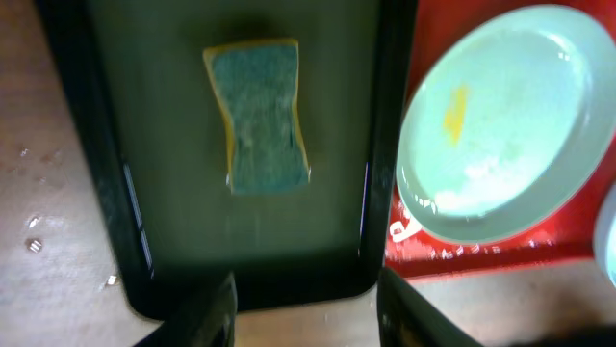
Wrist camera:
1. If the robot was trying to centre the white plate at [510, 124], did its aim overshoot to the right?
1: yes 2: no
2: no
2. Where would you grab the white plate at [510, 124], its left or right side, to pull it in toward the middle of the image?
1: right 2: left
2: left
